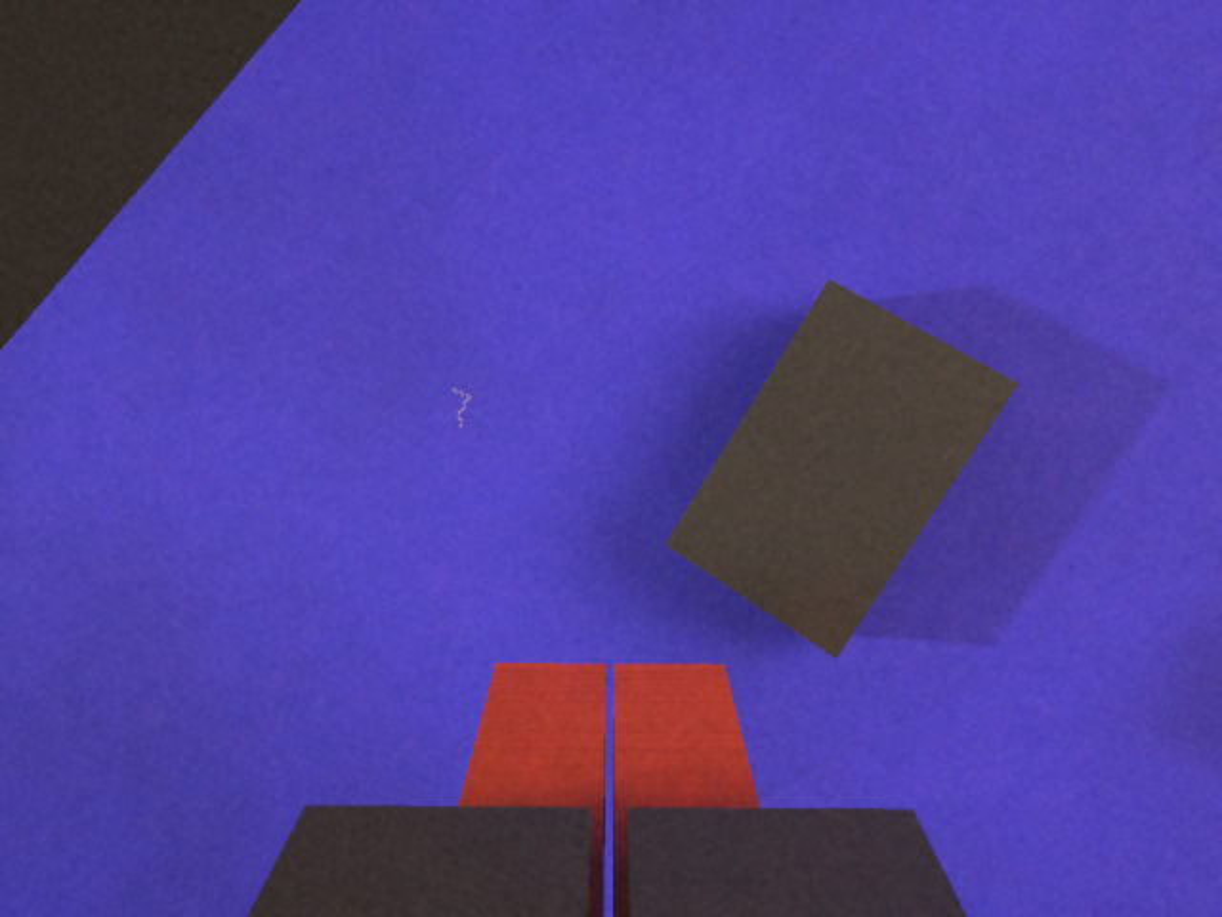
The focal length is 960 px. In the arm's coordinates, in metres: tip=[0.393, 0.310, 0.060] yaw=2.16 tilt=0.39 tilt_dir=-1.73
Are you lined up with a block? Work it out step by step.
Block: pixel (839, 467)
Going straight down, the gripper lands at: (724, 638)
Error right in the picture ≈ 0.023 m
Error up in the picture ≈ 0.033 m
Picture right, in the arm's axes = (cos(yaw), sin(yaw)) = (cos(2.16), sin(2.16)) = (-0.556, 0.831)
Picture up, in the arm's axes = (-sin(yaw), cos(yaw)) = (-0.831, -0.556)
Move = error right × picture right + error up × picture up = 0.023 × (-0.556, 0.831) + 0.033 × (-0.831, -0.556) = (-0.040, 0.001) m
Target = tip + move = (0.393, 0.310) + (-0.040, 0.001) = (0.353, 0.311) m
Distance to move = √((-0.040)² + 0.001²) = 0.040 m
Lined up (within 0.02 m)? 0.040 ≥ 0.02, so no
